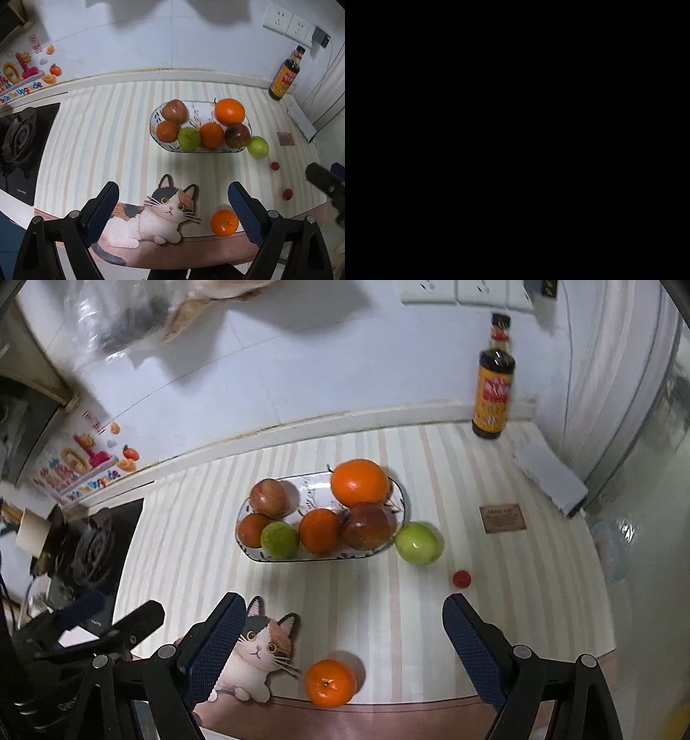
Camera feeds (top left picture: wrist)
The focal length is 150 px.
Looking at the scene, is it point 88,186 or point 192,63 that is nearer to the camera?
point 88,186

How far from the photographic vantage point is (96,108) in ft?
1.454

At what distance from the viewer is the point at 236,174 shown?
0.350 m

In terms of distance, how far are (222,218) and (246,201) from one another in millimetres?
223

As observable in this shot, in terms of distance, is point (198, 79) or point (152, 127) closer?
point (152, 127)

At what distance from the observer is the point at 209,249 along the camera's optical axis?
265mm

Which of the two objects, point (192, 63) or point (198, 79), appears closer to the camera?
point (192, 63)

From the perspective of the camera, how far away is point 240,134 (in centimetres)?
32.3

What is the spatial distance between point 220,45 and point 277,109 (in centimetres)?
31.1

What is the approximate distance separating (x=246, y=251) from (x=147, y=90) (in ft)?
1.799

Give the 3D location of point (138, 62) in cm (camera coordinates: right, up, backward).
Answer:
(-11.2, 25.3, -43.7)

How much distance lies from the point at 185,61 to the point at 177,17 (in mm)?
156

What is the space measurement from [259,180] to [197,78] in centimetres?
38.3

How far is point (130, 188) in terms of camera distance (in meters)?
0.333

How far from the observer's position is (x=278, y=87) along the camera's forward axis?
428 millimetres

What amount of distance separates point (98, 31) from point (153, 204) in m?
0.490

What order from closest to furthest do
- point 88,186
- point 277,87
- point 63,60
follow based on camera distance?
point 88,186 → point 63,60 → point 277,87

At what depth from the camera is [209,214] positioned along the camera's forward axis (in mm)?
306

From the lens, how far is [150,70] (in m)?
0.463

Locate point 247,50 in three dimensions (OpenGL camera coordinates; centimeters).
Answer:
(23.8, 28.7, -37.5)

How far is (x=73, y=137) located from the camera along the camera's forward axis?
393mm

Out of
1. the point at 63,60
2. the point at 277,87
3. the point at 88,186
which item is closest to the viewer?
the point at 88,186

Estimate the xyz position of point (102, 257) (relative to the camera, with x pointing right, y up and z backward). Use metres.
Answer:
(-0.166, -0.281, -0.247)
